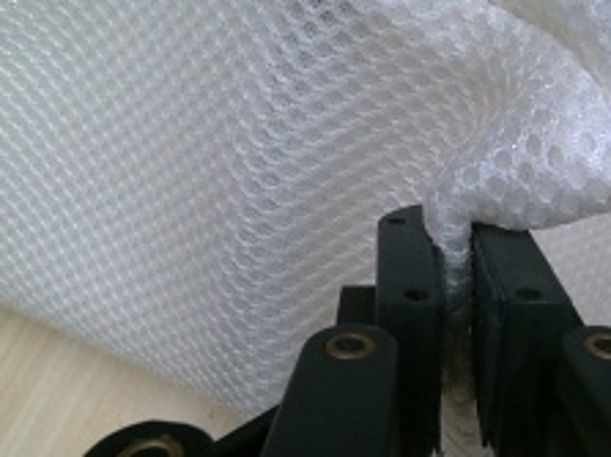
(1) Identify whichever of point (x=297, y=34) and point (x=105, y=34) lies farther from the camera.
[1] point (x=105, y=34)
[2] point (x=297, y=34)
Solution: [1]
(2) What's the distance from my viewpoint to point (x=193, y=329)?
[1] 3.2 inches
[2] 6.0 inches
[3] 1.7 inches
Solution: [2]
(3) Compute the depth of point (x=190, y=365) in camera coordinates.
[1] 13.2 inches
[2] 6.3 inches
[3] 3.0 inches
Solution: [2]
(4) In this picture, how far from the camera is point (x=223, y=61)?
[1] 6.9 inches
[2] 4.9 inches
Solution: [2]
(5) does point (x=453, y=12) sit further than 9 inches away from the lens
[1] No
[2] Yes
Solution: [1]
